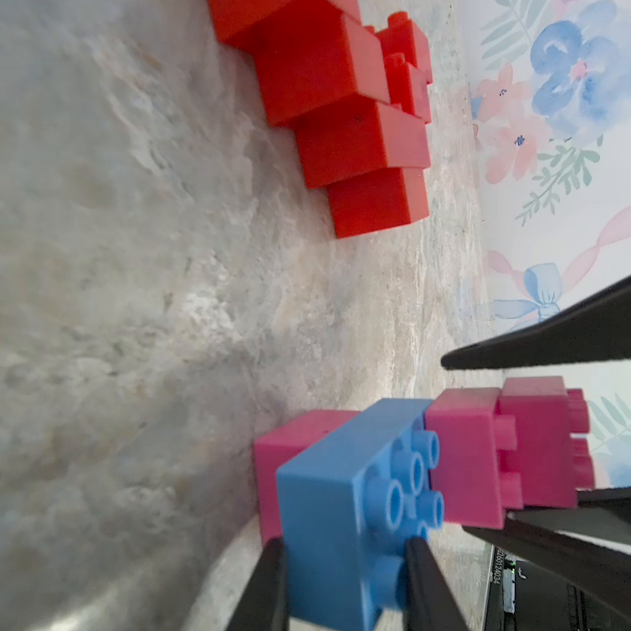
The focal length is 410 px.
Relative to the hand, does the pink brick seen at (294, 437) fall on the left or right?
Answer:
Left, I think.
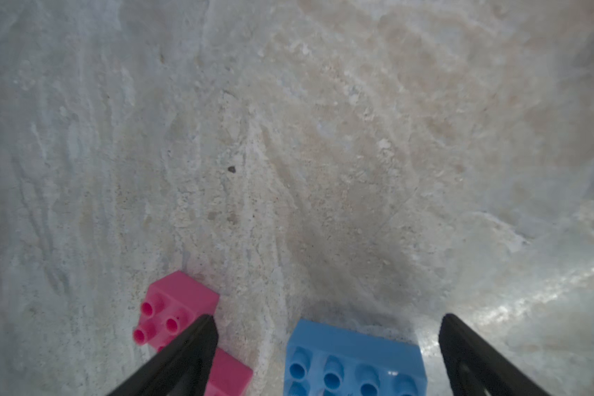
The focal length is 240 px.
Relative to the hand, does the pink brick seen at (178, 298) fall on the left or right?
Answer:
Left, I think.
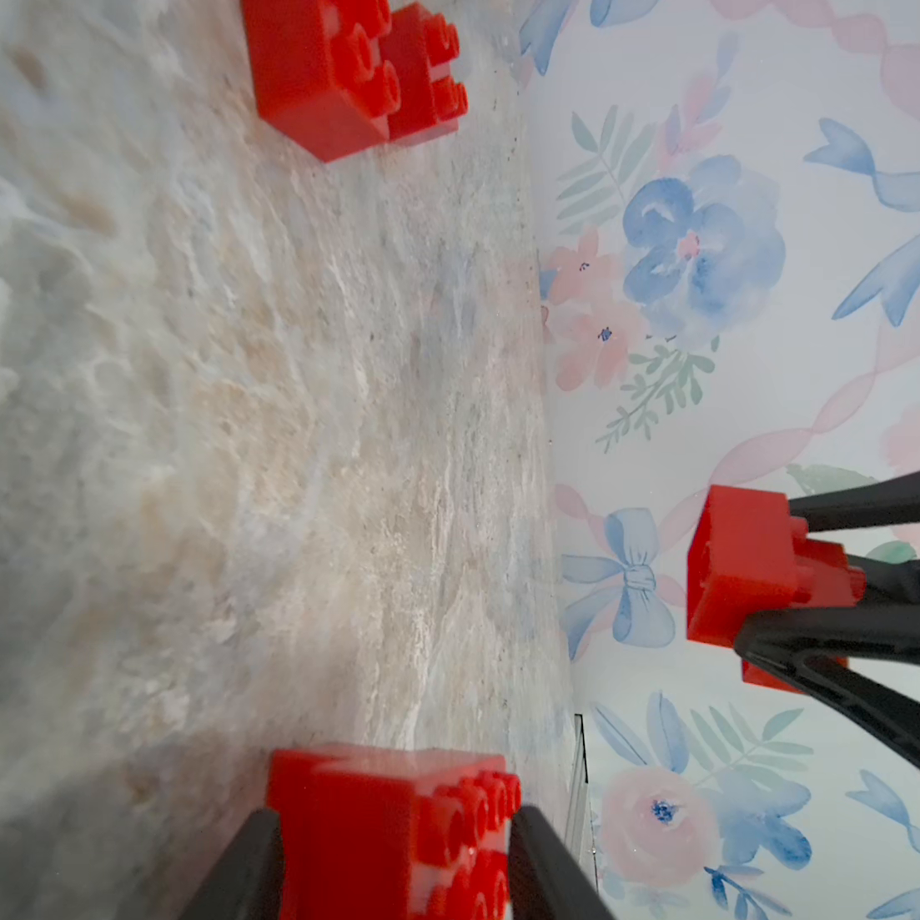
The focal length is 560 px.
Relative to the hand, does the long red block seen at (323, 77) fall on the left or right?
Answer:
Left, I think.
